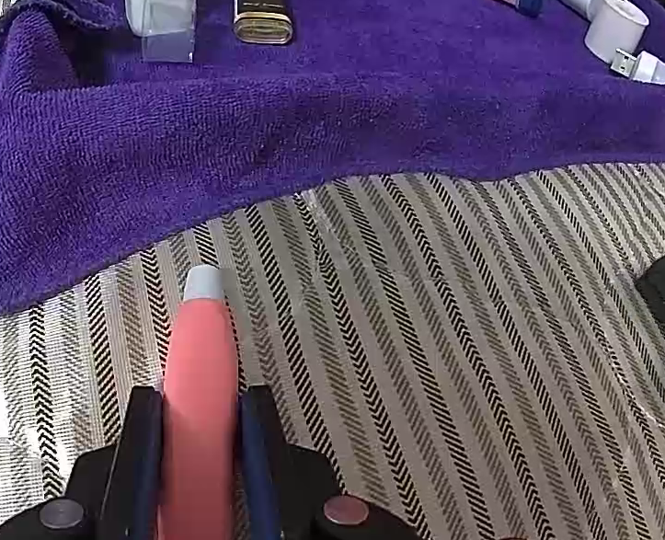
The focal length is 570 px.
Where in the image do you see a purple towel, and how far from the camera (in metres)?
(298, 136), 0.153 metres

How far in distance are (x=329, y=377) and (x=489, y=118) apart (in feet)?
0.30

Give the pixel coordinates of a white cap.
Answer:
(616, 23)

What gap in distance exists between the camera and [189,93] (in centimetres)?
13.2

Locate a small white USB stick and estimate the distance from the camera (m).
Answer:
[647,67], 0.235 m

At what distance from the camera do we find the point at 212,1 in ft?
0.73

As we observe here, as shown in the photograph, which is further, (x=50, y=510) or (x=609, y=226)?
(x=609, y=226)

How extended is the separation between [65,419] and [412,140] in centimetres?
12.4

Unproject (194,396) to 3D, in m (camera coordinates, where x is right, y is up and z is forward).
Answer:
(-0.028, -0.027, 0.114)

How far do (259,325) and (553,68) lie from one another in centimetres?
19.7

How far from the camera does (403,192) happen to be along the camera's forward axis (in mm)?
176

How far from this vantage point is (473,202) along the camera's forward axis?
18.0cm

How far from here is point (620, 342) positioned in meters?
0.16

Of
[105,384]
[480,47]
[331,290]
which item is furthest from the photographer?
[480,47]

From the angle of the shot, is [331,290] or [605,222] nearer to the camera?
[331,290]

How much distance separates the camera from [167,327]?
5.30 inches

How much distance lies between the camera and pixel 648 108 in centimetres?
19.3

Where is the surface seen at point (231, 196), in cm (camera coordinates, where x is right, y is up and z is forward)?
(-2.8, 2.1, 15.6)

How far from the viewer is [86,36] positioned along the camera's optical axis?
0.544 ft
